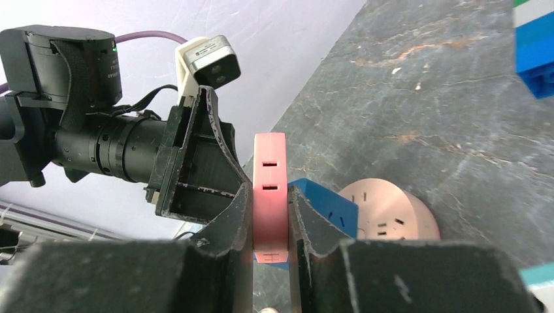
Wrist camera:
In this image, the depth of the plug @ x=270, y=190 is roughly 13.3 centimeters.
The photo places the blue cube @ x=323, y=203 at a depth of 21.2 centimeters.
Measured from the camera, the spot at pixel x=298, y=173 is 38.7 centimeters away.
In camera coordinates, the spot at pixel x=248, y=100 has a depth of 58.2 centimeters.
